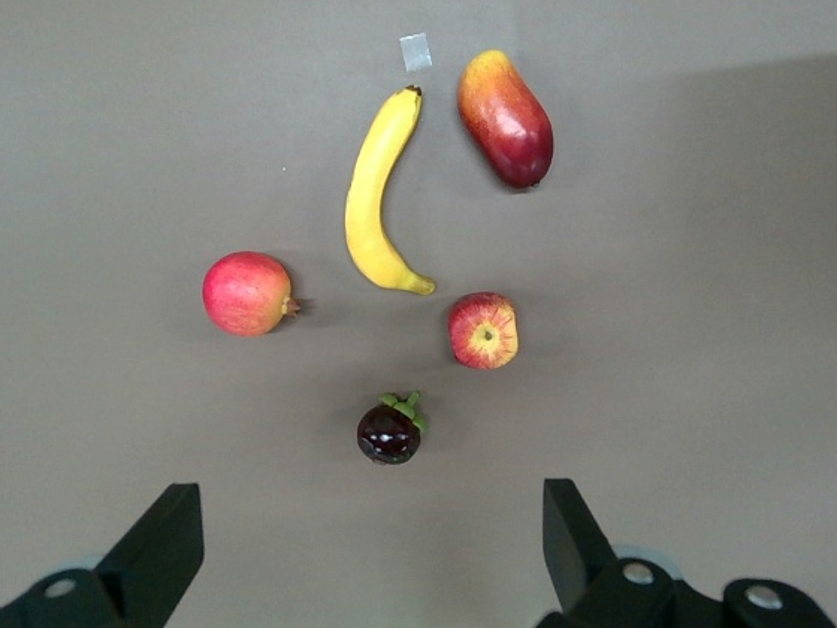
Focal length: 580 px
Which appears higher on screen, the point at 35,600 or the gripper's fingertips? The gripper's fingertips are higher in the 2D image.
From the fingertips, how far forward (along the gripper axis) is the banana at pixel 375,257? Something like 37.0 centimetres.
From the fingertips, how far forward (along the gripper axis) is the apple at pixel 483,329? Something like 34.7 centimetres.
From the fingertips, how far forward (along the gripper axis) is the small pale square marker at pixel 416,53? Something like 38.2 centimetres.
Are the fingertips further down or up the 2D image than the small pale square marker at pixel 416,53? In the 2D image, the fingertips appear further down.
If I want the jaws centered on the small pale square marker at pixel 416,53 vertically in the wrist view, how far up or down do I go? You need 23.2 centimetres up.
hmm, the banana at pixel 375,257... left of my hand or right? Left.
